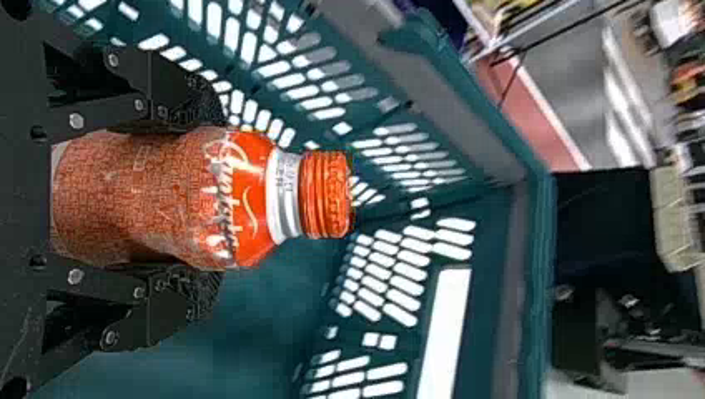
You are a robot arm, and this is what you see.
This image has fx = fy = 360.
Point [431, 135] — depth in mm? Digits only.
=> 276
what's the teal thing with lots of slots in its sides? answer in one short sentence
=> it's a plastic basket.
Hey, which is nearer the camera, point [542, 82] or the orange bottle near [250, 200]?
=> orange bottle near [250, 200]
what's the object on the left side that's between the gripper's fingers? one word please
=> bottle
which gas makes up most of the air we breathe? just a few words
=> nitrogen, about 78 percent
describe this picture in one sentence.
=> a black gripper is holding an orange bottle with white lettering over a teal plastic basket with slotted sides, with a blurry cluttered room in the background.
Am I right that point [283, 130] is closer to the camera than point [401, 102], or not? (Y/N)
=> N.
